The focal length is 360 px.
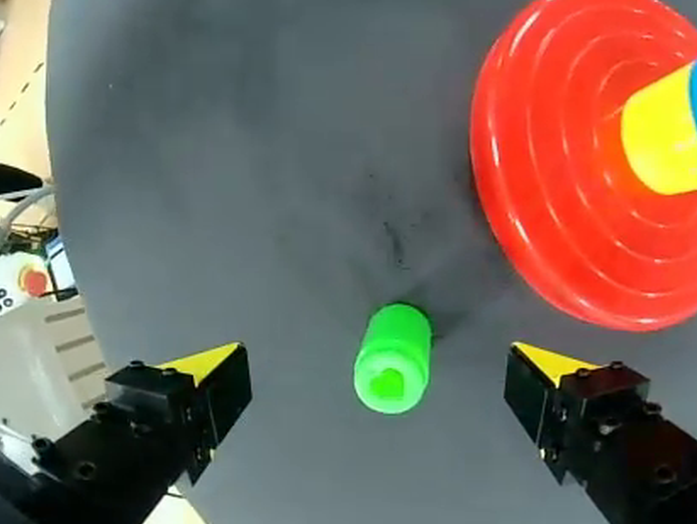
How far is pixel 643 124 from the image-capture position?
0.289 ft

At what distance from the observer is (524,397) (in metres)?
0.084

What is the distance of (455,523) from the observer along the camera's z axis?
0.159 m

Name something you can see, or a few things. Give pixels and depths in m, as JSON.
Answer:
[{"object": "green cylinder", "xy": [390, 360], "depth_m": 0.102}]

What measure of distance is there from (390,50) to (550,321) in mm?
143

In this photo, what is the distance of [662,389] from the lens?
0.126 metres

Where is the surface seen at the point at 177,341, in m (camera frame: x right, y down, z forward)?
(-0.098, 0.047, 0.186)

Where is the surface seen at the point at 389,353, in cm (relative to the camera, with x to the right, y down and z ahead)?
(1.2, 2.7, 10.4)

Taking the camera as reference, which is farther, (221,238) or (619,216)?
(221,238)

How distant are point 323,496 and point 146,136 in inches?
9.02

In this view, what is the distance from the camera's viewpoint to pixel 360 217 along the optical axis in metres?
0.153

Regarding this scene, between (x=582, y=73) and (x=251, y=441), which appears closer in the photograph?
(x=582, y=73)

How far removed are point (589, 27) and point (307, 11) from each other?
0.444 ft

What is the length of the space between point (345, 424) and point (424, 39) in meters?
0.188

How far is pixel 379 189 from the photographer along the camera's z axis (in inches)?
5.92

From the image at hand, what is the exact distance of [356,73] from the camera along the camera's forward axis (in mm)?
147

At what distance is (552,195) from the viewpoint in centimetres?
11.3

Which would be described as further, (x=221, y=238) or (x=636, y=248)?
(x=221, y=238)
